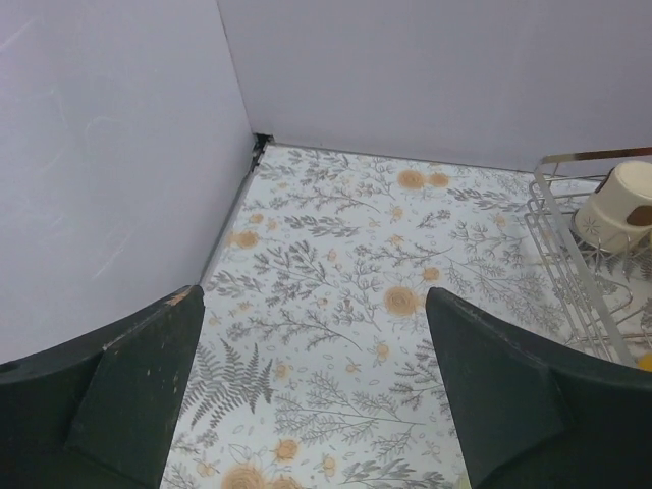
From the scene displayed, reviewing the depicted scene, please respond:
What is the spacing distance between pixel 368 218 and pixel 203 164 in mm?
235

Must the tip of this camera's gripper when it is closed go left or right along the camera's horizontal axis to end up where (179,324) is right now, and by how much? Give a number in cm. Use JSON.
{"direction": "left", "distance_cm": 4.3}

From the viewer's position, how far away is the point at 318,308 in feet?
1.603

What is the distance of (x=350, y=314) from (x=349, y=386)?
8.6cm

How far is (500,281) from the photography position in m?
0.492

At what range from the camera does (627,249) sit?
463 mm

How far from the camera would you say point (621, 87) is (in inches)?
19.13

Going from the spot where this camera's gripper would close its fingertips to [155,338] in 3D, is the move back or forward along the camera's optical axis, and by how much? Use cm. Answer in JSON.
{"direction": "back", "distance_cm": 4.2}

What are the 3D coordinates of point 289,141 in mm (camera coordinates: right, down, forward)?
(-47, -179, 669)

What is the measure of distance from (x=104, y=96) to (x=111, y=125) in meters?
0.025

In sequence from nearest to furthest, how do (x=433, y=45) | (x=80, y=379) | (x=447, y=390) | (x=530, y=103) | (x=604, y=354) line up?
(x=80, y=379)
(x=447, y=390)
(x=604, y=354)
(x=433, y=45)
(x=530, y=103)

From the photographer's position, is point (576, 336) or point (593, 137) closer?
point (576, 336)

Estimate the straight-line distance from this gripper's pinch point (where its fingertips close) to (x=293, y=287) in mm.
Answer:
360

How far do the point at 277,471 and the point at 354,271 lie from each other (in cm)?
24.2

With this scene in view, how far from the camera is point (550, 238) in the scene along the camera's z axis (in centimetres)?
52.1

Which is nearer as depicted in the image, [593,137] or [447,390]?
[447,390]

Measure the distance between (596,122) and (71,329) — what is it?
659 mm

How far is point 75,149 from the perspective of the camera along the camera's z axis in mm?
322

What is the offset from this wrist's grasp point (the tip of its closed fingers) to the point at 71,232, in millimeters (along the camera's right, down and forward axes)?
(-204, -31, 181)

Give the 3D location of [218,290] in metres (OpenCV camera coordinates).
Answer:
(-0.127, 0.054, 0.512)

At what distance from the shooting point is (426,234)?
1.768 feet

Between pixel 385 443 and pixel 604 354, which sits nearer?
pixel 385 443

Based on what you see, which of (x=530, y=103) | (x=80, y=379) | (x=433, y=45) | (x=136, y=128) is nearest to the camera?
(x=80, y=379)

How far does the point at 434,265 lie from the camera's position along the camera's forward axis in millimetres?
511

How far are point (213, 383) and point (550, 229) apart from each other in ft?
1.527

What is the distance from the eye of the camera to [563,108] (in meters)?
0.522

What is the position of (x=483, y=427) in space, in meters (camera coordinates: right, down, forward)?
(0.042, 0.045, 0.100)
